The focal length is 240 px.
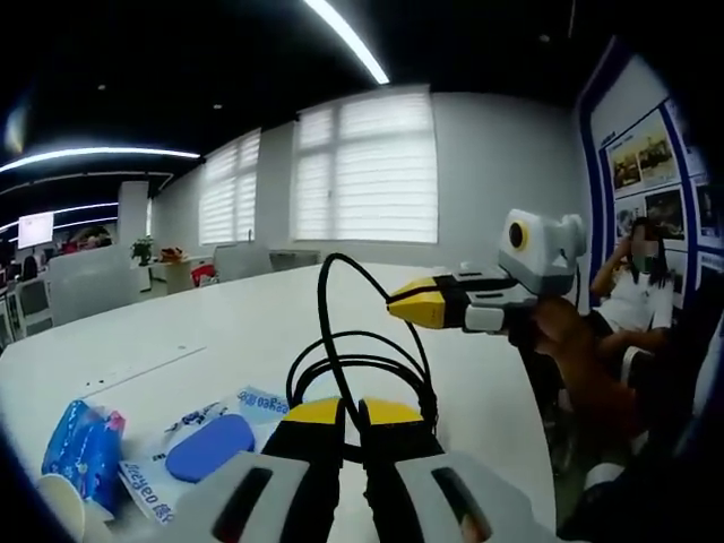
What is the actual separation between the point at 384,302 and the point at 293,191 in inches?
92.65

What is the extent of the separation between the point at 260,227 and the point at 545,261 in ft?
10.401

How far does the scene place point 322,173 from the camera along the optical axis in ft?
7.903

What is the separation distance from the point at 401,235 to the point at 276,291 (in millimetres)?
1581

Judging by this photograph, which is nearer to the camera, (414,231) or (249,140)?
(414,231)

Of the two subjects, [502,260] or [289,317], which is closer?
[502,260]

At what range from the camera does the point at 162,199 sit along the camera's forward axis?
419.8 centimetres

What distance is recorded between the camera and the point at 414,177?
2.025 metres

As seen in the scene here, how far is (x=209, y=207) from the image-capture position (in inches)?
132.29

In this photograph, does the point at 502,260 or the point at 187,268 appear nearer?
the point at 502,260

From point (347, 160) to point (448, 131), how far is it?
3.525 ft

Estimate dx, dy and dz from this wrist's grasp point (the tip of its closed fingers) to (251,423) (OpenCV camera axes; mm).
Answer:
(-113, 96, 86)

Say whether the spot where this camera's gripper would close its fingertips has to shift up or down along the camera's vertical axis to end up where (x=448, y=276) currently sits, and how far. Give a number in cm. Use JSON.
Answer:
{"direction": "up", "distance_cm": 6.1}

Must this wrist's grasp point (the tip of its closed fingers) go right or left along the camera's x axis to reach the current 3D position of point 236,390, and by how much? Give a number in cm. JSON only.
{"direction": "left", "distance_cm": 15.3}

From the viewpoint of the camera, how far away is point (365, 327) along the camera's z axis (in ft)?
1.742

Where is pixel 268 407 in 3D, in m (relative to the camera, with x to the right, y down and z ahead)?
(-0.103, 0.137, 0.236)

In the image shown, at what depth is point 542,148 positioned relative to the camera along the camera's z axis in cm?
140.7

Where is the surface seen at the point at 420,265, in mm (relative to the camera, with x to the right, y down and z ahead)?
(562, -203, 2137)

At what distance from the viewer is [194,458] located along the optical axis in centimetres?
13.8

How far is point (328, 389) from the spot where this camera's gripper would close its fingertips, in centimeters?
20.1

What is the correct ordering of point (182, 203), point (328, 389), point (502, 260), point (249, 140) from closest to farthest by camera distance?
point (502, 260) < point (328, 389) < point (249, 140) < point (182, 203)

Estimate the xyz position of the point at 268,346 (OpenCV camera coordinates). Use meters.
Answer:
(-0.168, 0.111, 0.418)

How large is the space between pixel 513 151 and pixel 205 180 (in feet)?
14.975

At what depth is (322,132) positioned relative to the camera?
231.4cm

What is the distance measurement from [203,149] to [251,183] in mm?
1688

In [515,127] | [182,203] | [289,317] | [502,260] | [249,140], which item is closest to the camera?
[502,260]

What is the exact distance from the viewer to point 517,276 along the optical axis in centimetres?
18.7
